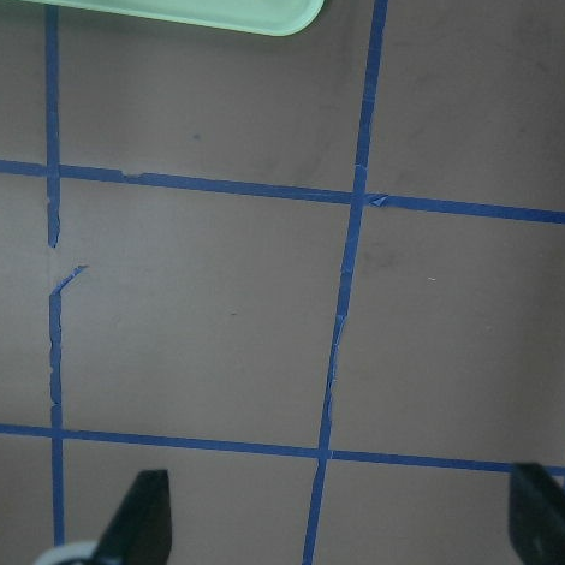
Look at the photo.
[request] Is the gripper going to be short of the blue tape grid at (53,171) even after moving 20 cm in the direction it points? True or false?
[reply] True
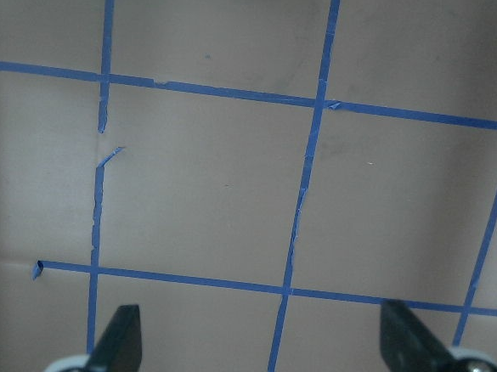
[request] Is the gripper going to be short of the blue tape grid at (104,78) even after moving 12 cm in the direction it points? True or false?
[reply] True
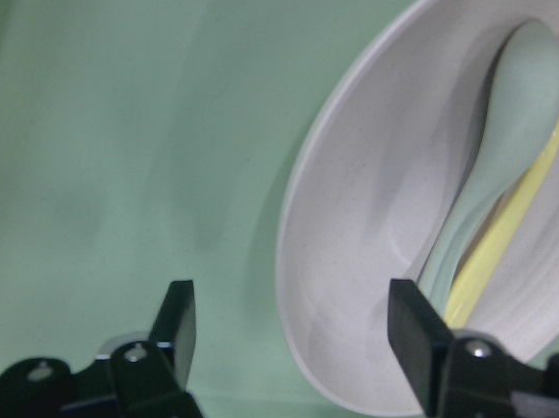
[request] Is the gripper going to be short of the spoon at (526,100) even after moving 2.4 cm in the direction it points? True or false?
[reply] True
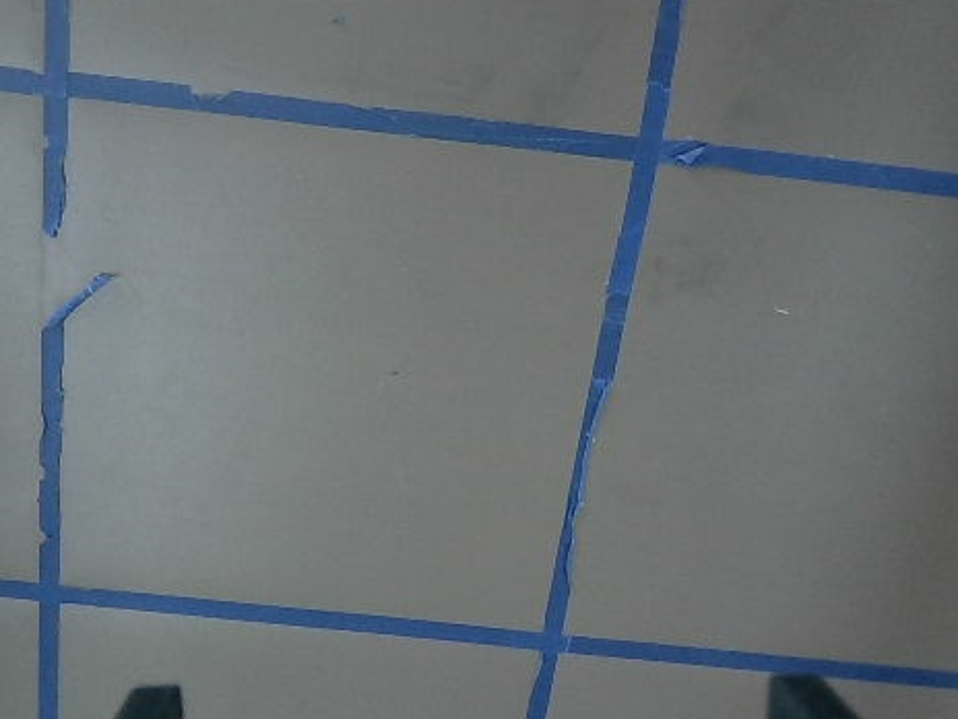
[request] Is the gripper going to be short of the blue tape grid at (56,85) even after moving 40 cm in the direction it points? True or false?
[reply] False
